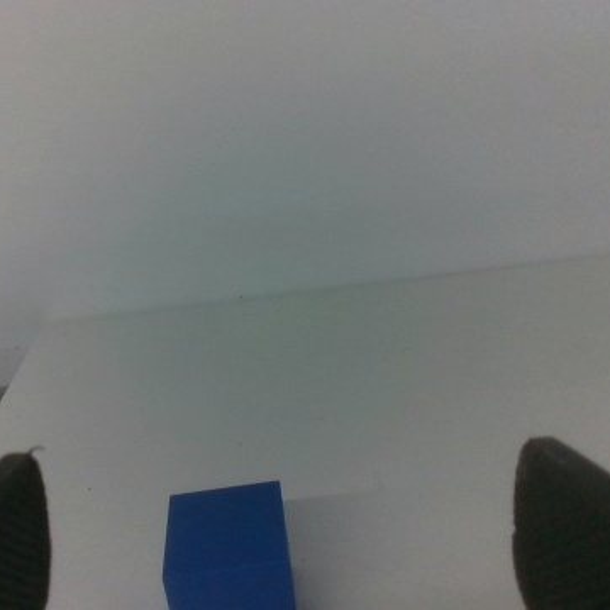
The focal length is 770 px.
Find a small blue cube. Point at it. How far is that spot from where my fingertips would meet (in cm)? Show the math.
Where the fingertips would meet: pixel (288, 493), depth ≈ 11.9 cm
Small blue cube: pixel (229, 546), depth ≈ 31.1 cm
Forward = object depth − fingertip depth = 31.1 − 11.9 = 19.2 cm
Right of the fingertips ≈ -1.8 cm
Down from the fingertips ≈ 6.8 cm
Straight-line distance = √(forward² + right² + down²) = √(19.2² + (-1.8)² + 6.8²) = 20.4 cm
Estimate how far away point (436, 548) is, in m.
0.367
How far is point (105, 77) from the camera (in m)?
0.565
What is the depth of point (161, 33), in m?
0.551
